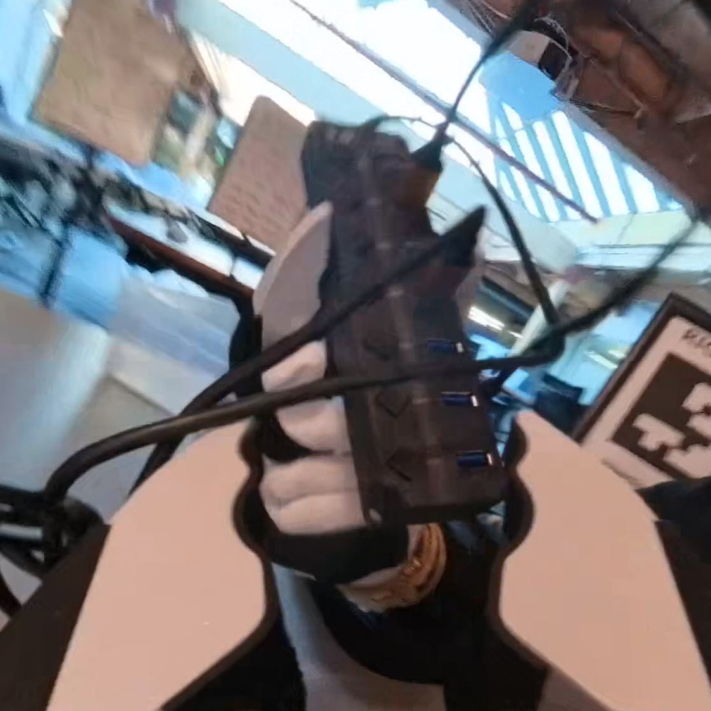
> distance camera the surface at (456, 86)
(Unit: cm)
491.6 centimeters
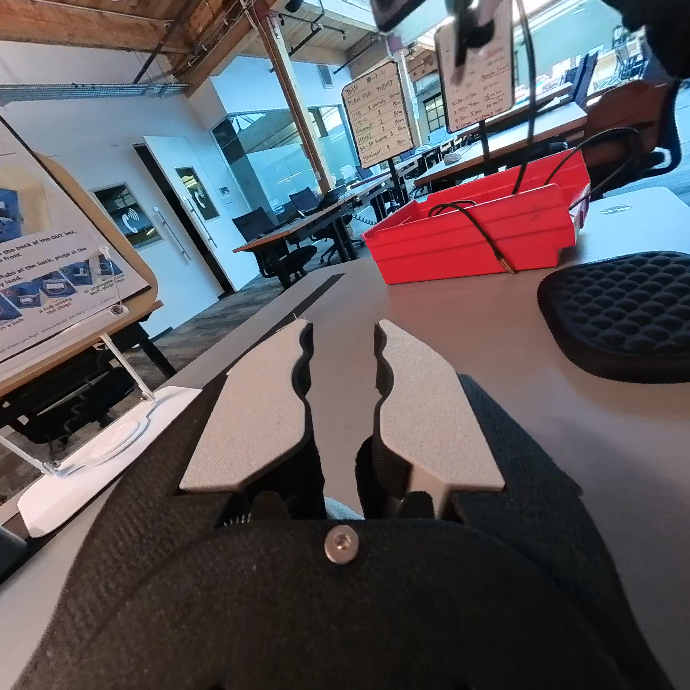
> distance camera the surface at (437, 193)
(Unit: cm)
57.7 centimeters
